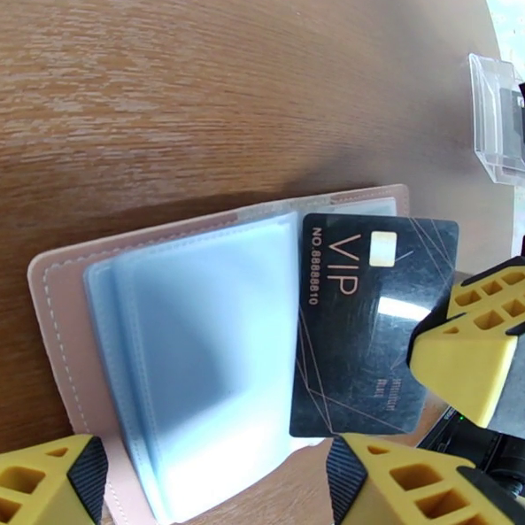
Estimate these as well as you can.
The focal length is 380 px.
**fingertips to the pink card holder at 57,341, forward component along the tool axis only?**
0.005 m.

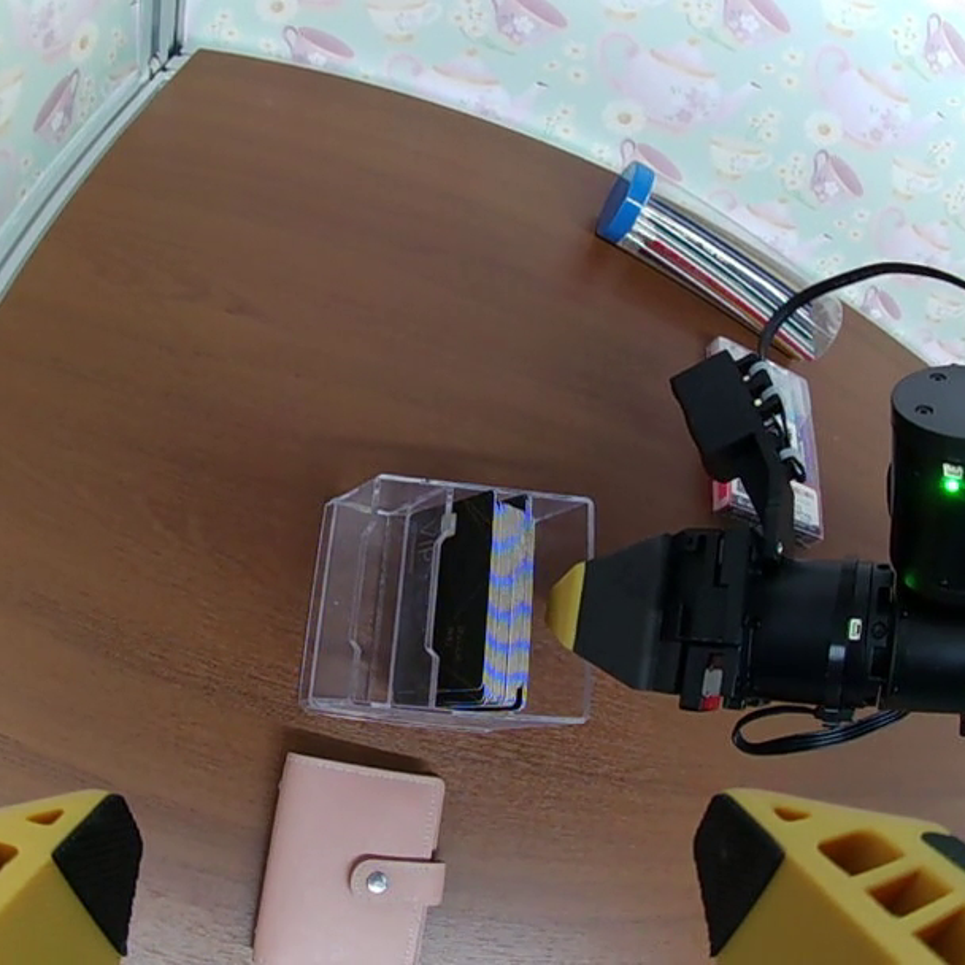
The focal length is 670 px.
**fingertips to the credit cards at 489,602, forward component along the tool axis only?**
0.165 m.

